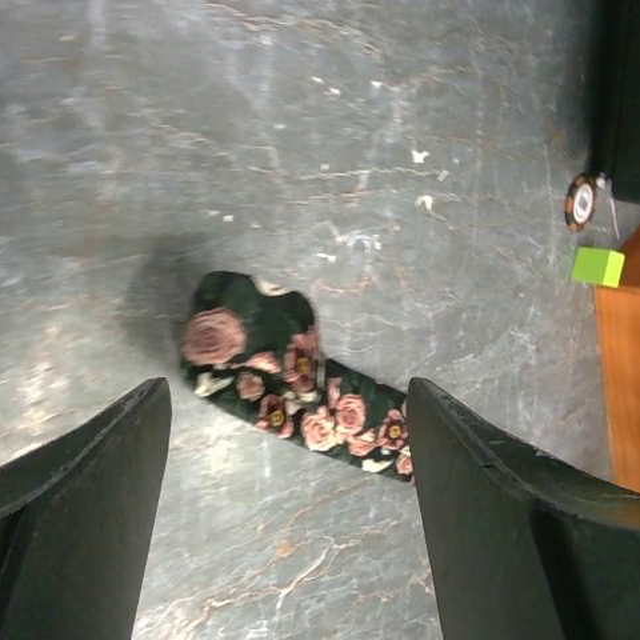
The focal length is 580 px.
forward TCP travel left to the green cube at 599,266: 21.1 centimeters
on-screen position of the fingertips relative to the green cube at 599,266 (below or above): below
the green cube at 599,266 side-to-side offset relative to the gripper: right 22.2 centimeters
